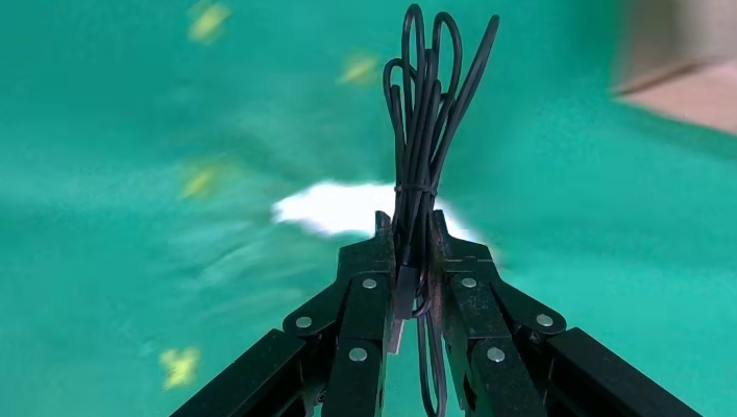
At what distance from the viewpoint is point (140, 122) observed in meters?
0.233

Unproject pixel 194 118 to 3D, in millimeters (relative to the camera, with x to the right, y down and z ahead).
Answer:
(-89, -46, 235)

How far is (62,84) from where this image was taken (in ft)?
0.747

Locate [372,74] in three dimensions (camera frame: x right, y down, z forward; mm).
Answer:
(2, -69, 237)

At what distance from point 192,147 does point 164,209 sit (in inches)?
1.39

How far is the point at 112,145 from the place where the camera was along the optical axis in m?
0.233

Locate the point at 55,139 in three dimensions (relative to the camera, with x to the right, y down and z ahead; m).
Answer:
(-0.156, -0.035, 0.230)

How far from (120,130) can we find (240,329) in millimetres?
120

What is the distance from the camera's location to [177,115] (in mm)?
234

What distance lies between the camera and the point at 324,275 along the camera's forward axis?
0.807 ft

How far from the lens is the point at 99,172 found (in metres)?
0.234

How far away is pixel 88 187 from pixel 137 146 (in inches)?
1.28

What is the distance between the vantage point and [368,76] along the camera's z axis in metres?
0.237

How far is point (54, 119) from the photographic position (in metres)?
0.229

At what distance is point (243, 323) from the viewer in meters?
0.247
